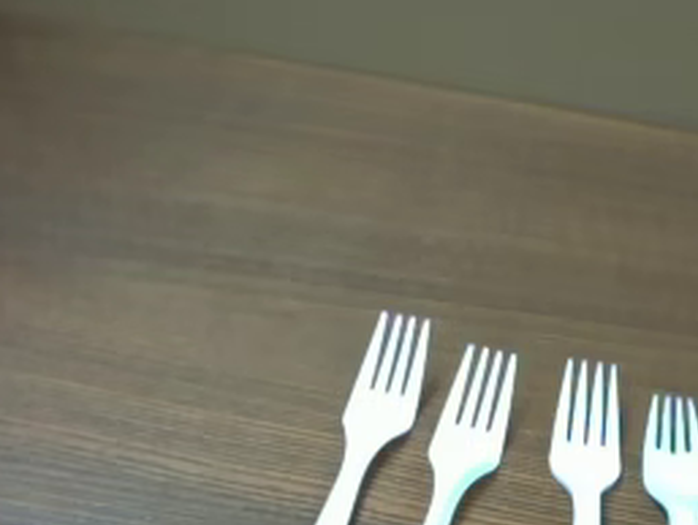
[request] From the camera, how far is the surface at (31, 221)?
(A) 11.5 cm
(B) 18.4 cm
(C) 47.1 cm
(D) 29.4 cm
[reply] (C) 47.1 cm
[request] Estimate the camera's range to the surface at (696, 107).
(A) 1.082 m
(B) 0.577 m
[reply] (B) 0.577 m
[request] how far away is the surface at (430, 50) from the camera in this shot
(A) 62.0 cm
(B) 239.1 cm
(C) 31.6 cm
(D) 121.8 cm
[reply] (A) 62.0 cm
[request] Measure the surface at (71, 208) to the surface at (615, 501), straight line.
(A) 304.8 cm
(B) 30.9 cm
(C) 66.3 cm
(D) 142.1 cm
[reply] (B) 30.9 cm
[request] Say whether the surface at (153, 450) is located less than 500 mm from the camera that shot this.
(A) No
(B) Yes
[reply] (B) Yes
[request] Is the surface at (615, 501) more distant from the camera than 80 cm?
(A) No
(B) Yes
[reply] (A) No
